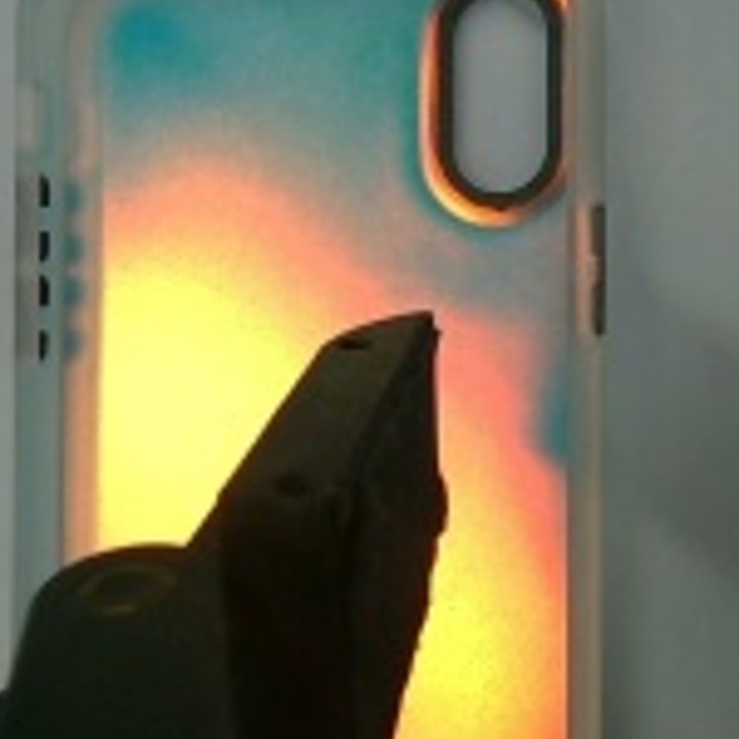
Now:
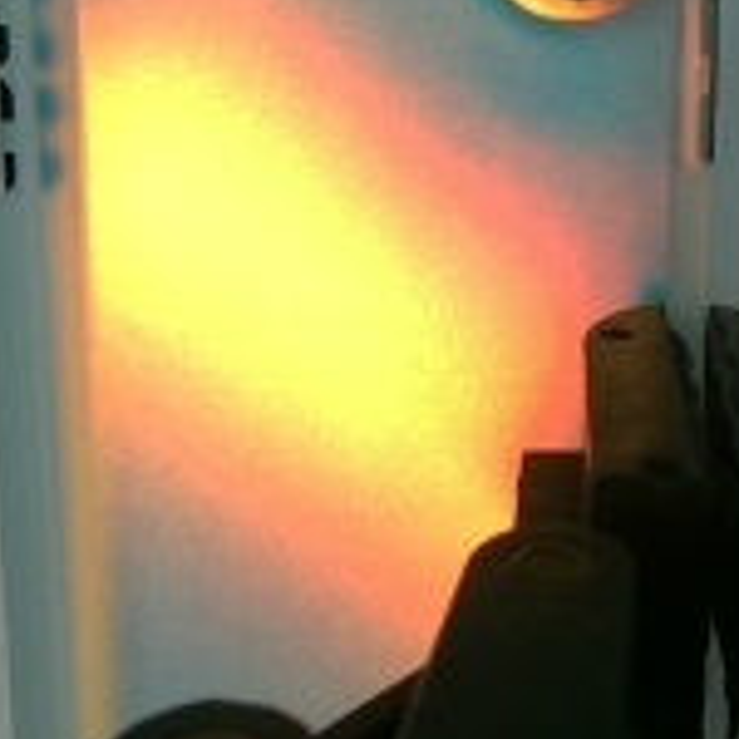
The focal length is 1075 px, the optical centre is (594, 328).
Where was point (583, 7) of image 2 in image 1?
[503, 216]
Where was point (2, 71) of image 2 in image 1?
[42, 267]
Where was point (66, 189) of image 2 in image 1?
[87, 358]
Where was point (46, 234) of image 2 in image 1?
[71, 396]
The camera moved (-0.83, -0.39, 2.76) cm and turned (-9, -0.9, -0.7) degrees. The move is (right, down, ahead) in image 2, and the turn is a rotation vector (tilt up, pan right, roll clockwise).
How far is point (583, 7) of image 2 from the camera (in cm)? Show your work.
Same point in image 1: (503, 216)
Lens distortion: small
With the camera's turn undone = (503, 216) rotated by (9, 0.9, 0.7) degrees = (520, 40)
Shift in x = 520 - 583 = -63 px
Pixels from centre = 520 - 594 = -74 px
Depth = (focal length * move right - pixels from centre * move ahead) / shift = (1075 * (-0.83) - (-74) * 2.76) / (-63) = (-892.25 - (-204.24)) / (-63) = -688.01 / (-63) = 10.9 cm
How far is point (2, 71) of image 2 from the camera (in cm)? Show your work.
Same point in image 1: (42, 267)
Lens distortion: small
With the camera's turn undone = (42, 267) rotated by (9, 0.9, 0.7) degrees = (53, 89)
Shift in x = 53 - 2 = 51 px
Pixels from centre = 53 - 594 = -541 px
Depth = (focal length * move right - pixels from centre * move ahead) / shift = (1075 * (-0.83) - (-541) * 2.76) / 51 = (-892.25 - (-1493.16)) / 51 = 600.91 / 51 = 11.8 cm
